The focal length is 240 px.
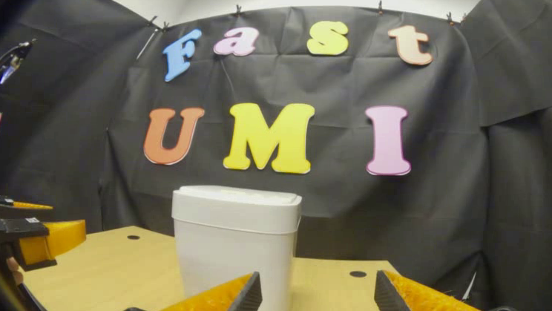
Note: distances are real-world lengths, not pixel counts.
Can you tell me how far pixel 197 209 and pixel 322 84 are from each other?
0.814 meters

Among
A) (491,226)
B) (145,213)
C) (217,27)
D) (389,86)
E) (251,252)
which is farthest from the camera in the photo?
(217,27)

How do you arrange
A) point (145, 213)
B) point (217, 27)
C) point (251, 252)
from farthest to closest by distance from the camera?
point (217, 27) > point (145, 213) > point (251, 252)

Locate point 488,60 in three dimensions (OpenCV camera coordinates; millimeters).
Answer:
(832, -486, 594)

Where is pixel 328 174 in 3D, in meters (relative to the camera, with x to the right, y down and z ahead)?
(0.193, 0.078, 0.861)

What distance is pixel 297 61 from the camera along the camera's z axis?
0.999 meters

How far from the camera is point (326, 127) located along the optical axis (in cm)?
90.3

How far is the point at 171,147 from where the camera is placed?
1.030 m

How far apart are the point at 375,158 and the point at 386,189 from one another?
13.7cm

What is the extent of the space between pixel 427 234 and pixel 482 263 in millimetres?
302

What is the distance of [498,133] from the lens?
572 mm

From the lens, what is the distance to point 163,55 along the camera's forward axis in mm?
1188

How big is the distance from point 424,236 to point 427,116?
1.752ft

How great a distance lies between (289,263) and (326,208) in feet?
1.756

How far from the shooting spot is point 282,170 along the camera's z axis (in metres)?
0.912

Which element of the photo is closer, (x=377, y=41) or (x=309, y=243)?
(x=309, y=243)

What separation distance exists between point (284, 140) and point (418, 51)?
766 millimetres

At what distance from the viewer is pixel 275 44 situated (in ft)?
3.439

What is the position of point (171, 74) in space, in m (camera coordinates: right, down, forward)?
(-0.594, -0.504, 1.140)

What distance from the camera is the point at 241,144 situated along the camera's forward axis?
3.190ft

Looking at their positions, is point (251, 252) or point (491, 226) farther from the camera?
point (491, 226)

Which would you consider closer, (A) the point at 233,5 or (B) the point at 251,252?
(B) the point at 251,252

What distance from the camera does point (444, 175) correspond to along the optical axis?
725mm
